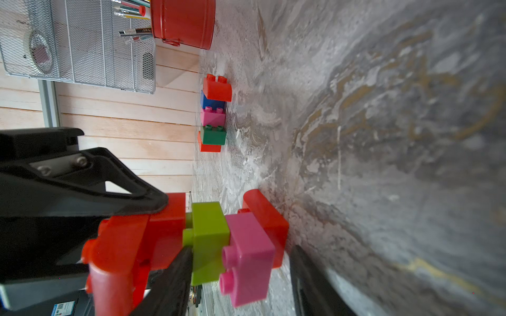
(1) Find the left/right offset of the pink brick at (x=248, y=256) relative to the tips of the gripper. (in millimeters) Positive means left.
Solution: -2
